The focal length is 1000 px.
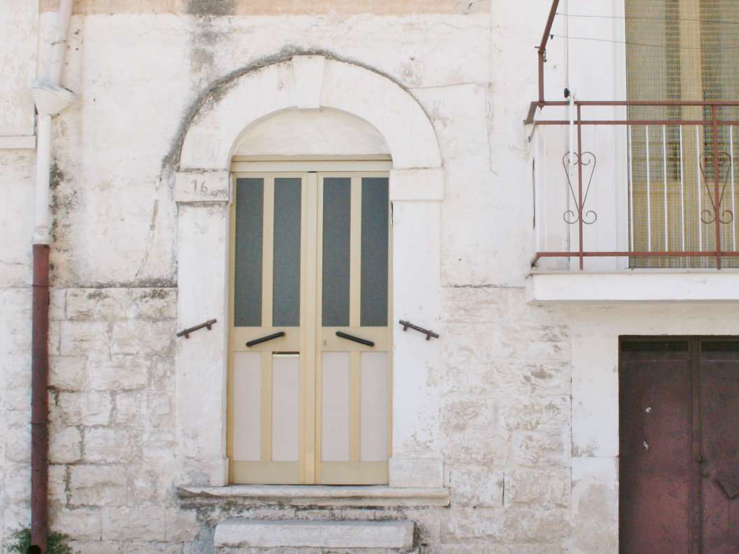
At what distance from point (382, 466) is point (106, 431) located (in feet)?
6.30

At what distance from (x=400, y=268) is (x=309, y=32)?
1.81 meters

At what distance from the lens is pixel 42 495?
277 inches

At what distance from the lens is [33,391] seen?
7.04 m

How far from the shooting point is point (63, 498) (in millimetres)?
7120

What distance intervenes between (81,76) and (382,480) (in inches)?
141

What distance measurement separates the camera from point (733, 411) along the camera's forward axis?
6851 millimetres

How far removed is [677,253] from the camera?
6135mm

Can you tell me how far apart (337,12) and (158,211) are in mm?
1893

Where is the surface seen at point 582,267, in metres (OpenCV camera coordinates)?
(1.39, -0.06, 6.41)

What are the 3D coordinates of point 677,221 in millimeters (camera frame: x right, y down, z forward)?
(2162, -388, 6841)

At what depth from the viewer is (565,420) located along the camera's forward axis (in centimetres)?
676

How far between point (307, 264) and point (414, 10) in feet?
6.43

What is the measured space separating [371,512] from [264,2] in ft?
12.0

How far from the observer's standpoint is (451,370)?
6.87 m

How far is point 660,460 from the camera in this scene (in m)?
6.88

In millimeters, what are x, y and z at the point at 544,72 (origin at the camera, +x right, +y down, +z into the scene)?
(1236, -1440, 6931)

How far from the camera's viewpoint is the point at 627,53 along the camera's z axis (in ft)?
23.0
